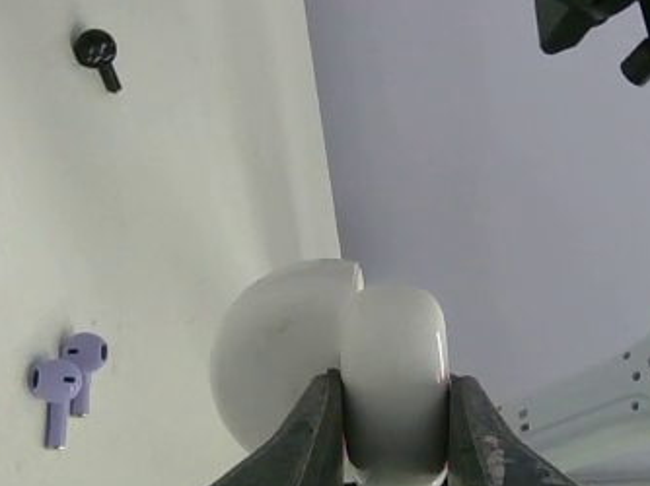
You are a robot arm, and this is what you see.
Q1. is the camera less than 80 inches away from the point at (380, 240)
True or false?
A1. True.

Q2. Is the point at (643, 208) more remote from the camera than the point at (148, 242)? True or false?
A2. True.

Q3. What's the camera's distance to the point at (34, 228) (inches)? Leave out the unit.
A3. 11.1

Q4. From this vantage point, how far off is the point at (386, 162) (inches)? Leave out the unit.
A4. 32.7

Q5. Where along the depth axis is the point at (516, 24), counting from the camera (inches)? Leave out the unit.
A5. 29.7

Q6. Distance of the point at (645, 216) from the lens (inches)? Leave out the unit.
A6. 31.2

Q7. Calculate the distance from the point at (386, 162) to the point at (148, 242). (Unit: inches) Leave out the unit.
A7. 19.4

